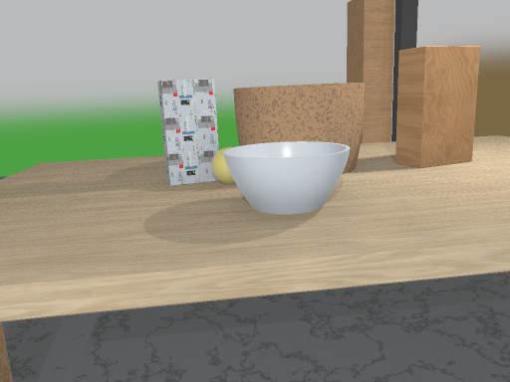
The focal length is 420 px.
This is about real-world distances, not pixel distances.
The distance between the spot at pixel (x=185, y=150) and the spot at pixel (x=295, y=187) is 258 millimeters.
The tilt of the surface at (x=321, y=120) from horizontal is 87 deg.
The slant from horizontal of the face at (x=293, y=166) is 76 deg.
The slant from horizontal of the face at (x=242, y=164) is 77 deg.
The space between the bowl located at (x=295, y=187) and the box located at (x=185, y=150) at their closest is 114 millimeters.
